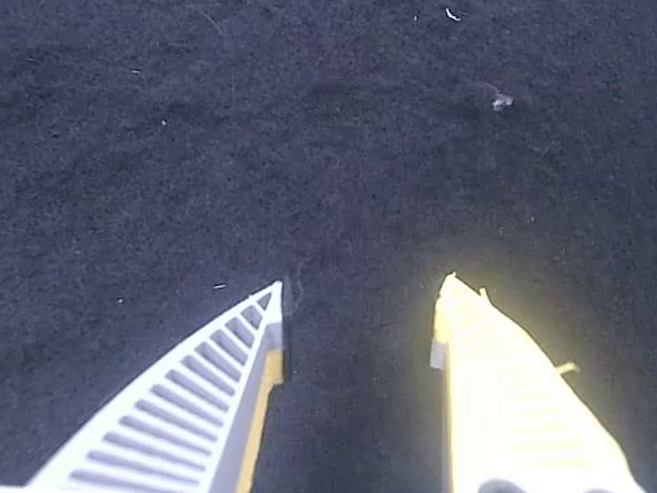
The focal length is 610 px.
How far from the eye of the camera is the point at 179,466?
88 mm

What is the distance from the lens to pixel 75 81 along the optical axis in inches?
7.34

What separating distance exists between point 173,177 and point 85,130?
0.095 feet

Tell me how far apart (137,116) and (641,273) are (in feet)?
0.582

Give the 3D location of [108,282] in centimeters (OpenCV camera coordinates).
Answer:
(-6.0, 1.0, 17.1)

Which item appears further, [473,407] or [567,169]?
[567,169]

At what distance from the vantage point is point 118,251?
0.174 meters

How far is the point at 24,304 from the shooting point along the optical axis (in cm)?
16.5

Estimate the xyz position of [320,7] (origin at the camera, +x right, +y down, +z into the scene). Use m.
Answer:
(-0.003, -0.086, 0.215)

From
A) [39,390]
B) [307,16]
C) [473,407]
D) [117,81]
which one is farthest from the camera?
[307,16]

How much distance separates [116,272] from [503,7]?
17.5 cm

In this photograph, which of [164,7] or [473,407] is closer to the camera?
[473,407]

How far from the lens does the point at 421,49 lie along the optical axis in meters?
0.220

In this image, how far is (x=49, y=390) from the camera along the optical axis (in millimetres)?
160

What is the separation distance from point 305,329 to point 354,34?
0.107m

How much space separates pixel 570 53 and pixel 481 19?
3.9 centimetres

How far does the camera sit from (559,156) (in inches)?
8.66

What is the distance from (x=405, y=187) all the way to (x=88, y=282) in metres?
0.100

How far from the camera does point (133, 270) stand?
17.4 centimetres

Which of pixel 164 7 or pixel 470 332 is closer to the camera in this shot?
pixel 470 332

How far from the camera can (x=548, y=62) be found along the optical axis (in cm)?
23.3

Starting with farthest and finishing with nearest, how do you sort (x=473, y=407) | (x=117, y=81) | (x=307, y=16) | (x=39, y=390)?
(x=307, y=16)
(x=117, y=81)
(x=39, y=390)
(x=473, y=407)

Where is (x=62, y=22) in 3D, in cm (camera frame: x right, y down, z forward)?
(-8.3, -7.0, 19.1)
